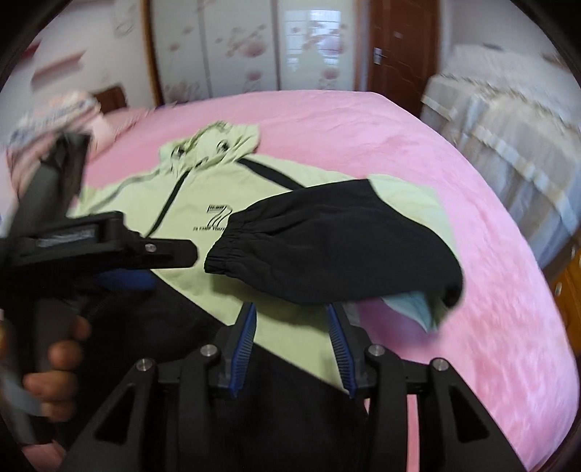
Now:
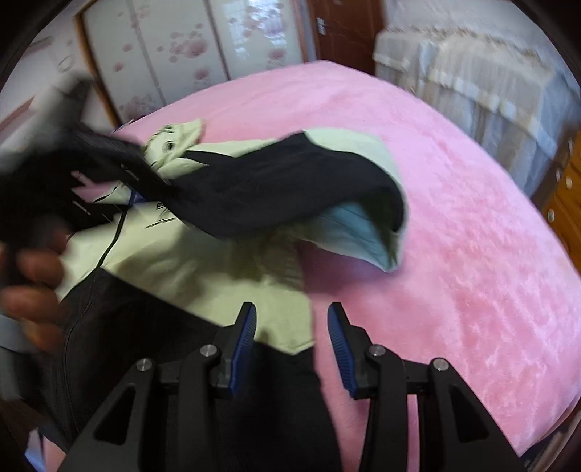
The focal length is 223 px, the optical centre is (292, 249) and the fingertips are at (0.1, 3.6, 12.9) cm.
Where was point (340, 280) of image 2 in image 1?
[388, 332]
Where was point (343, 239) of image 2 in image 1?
[399, 297]
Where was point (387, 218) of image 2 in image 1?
[440, 286]
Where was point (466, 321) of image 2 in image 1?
[480, 381]
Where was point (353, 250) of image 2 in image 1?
[406, 309]
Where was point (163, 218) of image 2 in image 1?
[215, 225]
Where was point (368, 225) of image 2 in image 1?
[421, 288]
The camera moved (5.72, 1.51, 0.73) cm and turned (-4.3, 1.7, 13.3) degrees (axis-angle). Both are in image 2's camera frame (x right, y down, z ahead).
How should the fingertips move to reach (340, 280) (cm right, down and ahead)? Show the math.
In image 1: (388, 332)
Lens distortion: too large to triangulate
Depth ≈ 17.5 cm
Right of the camera = (x - centre x) · depth / focal length = (340 - 292) · 17.5 / 223 = 3.8 cm
Down from the camera = (y - centre y) · depth / focal length = (280 - 249) · 17.5 / 223 = 2.4 cm
Offset = (right, down, depth) - fingertips = (3.8, 2.4, 17.5) - (0.1, 3.6, 12.9) = (3.7, -1.2, 4.6) cm
Would the fingertips close on that exact spot? no
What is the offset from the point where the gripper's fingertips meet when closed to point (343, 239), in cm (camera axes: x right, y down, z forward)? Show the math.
In image 1: (399, 297)
Lens distortion: too large to triangulate
Depth ≈ 16.8 cm
Right of the camera ≈ 4.0 cm
Down from the camera ≈ -0.8 cm
Offset = (right, down, depth) - fingertips = (4.0, -0.8, 16.8) - (0.1, 3.6, 12.9) = (3.9, -4.4, 3.9) cm
Would the fingertips close on that exact spot? no
